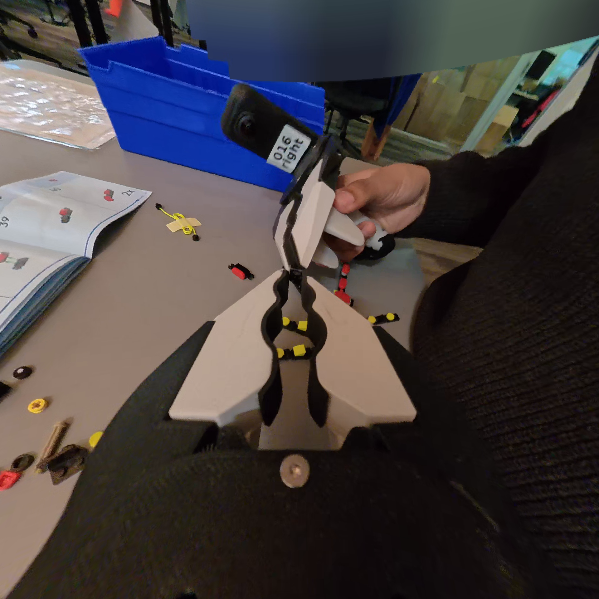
> How much distance lies between the grey table seen at x=136, y=311 and the spot at pixel x=132, y=539, point to point? Round it. Write numbers in words.
twenty centimetres
> How far from the spot at pixel x=538, y=80 is the spot at pixel x=306, y=493? Round it. Write numbers in words.
five hundred sixty centimetres
> distance camera the grey table seen at x=136, y=311
Round it. Write numbers in words.
twenty-one centimetres
> Calculate the distance from the spot at pixel x=5, y=201 to the spot at pixel x=343, y=426. Round it. Write numbers in words.
thirty-four centimetres
